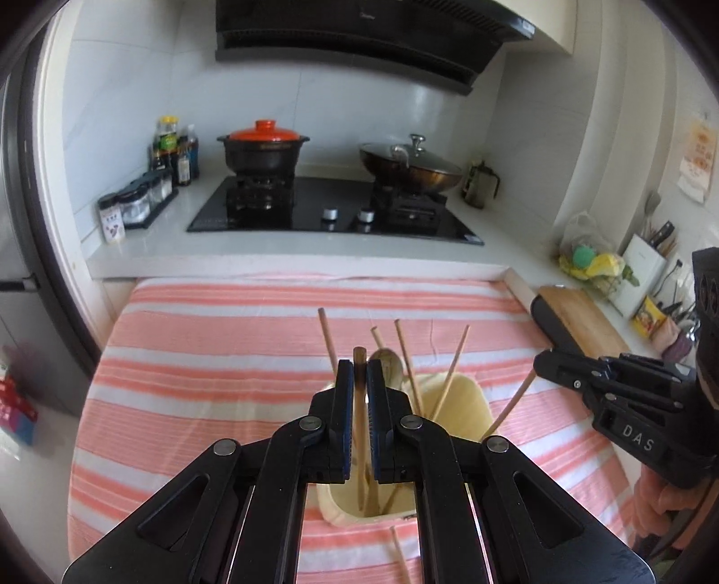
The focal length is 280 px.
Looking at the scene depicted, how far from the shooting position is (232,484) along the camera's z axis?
0.05m

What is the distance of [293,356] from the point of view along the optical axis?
397mm

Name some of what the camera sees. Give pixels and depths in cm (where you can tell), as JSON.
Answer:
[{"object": "stove", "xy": [332, 206]}, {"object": "pink striped tablecloth", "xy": [201, 359], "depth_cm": 35.6}, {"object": "wooden chopstick", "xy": [359, 426], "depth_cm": 11.8}, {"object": "cream utensil holder", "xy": [463, 404], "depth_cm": 25.7}]

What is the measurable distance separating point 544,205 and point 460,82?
0.53 metres

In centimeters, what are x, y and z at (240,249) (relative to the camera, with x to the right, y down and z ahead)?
(-22.5, -9.1, 49.8)

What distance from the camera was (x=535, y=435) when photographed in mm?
332

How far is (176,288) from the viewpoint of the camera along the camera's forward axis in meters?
0.45

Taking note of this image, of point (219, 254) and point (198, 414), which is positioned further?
point (219, 254)

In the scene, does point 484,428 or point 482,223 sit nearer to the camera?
point 484,428

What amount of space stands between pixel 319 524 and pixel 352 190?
858 mm

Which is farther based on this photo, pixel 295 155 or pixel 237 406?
pixel 295 155

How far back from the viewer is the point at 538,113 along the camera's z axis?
2.161ft

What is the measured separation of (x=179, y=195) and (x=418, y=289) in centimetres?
74.1

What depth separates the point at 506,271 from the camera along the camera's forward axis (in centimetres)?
65.2

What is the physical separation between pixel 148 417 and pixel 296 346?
249mm

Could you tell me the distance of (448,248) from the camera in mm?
650

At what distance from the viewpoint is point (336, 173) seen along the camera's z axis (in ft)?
3.17

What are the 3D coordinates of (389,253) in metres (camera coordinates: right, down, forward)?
(0.068, -0.092, 0.575)
